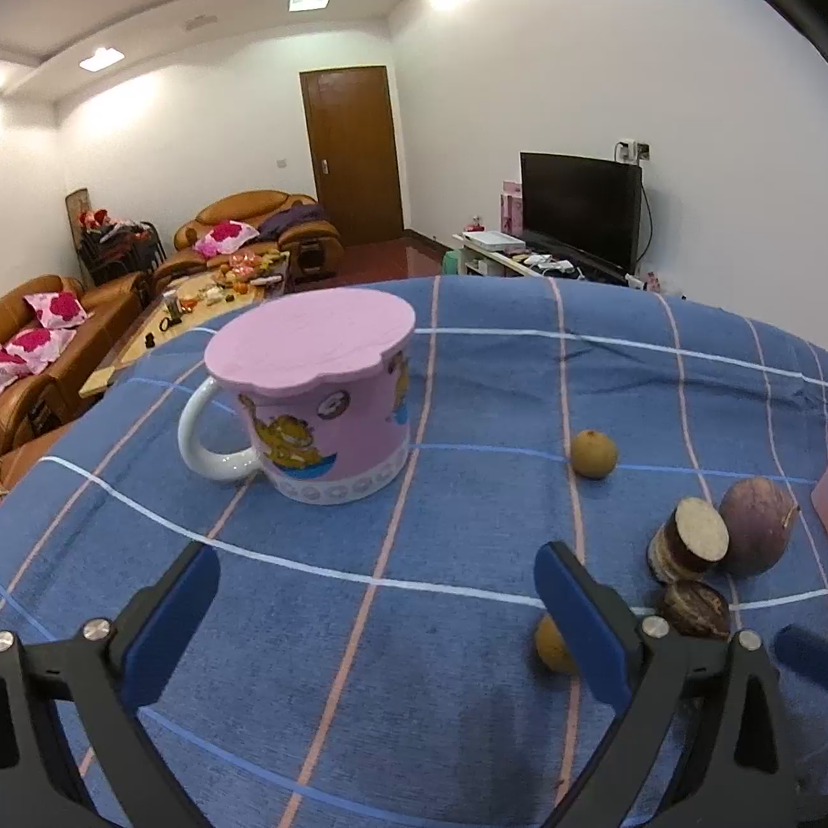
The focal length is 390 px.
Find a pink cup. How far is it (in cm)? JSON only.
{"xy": [314, 366], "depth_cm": 14.7}
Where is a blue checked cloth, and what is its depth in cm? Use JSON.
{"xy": [364, 636], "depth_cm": 13.7}
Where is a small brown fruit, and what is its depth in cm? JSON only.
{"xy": [594, 452], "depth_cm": 18.0}
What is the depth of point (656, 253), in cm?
110.8
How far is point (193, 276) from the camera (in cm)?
195.3
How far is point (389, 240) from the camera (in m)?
3.911
